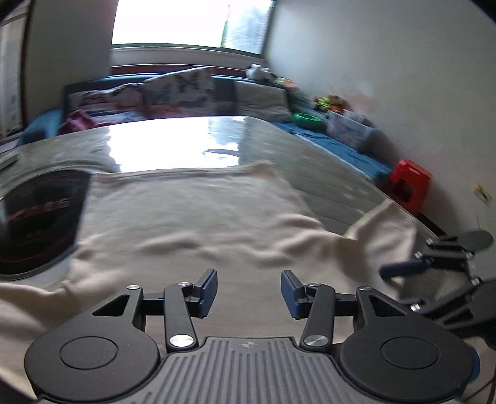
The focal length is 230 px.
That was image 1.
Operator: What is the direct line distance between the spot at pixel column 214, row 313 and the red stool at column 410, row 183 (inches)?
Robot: ~72.9 inches
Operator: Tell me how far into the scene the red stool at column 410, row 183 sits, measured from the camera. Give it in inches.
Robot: ~57.2 inches
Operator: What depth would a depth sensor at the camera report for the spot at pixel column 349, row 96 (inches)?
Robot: ~77.3 inches
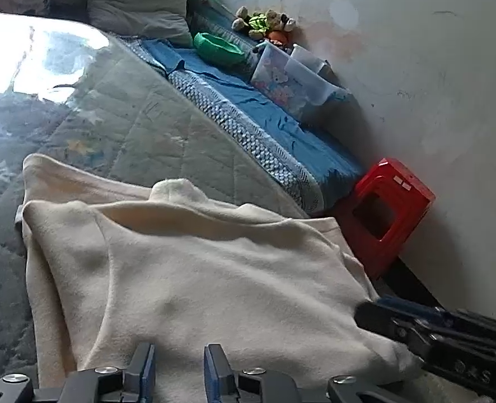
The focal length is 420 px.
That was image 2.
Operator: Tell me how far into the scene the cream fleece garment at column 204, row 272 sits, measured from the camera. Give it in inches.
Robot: ~9.0 inches
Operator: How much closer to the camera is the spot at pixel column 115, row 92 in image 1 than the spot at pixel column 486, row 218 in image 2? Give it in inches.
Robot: 16.8 inches
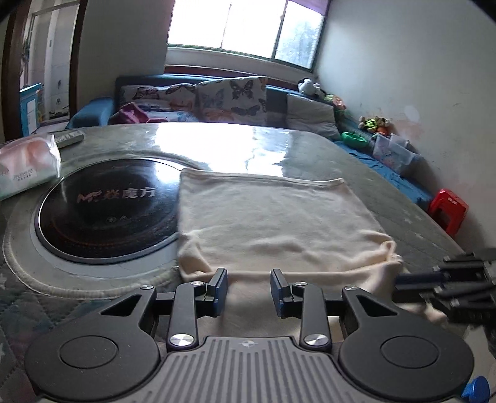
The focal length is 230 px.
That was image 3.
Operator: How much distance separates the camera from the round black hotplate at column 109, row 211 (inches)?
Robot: ~9.7 inches
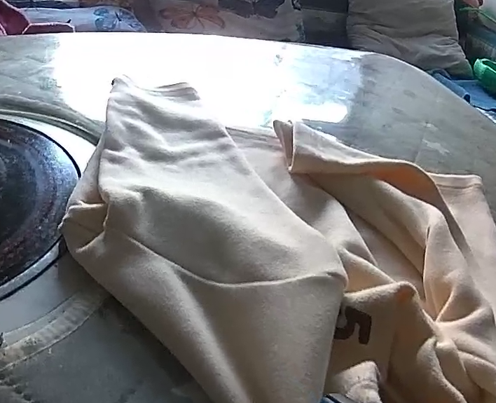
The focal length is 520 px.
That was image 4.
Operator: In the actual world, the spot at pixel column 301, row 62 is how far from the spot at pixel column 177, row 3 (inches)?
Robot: ~52.3 inches
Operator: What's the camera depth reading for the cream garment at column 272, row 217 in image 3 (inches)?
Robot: ~11.1 inches
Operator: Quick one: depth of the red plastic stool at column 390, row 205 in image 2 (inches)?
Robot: ~68.3 inches
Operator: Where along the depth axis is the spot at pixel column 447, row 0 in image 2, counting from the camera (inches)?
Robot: ~68.2 inches
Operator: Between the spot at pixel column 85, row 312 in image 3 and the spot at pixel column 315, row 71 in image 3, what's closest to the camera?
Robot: The spot at pixel column 85, row 312 in image 3
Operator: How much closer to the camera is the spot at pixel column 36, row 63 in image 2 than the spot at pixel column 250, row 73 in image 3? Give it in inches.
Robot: 77.5 inches
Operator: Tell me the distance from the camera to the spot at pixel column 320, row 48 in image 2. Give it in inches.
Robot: ~85.1 inches
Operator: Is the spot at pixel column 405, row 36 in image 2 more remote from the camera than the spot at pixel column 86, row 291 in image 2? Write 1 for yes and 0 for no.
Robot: 1
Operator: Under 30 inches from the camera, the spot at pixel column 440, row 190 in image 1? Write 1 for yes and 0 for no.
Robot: 0
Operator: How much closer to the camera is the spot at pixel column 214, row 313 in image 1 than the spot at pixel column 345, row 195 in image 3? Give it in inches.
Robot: 7.8 inches
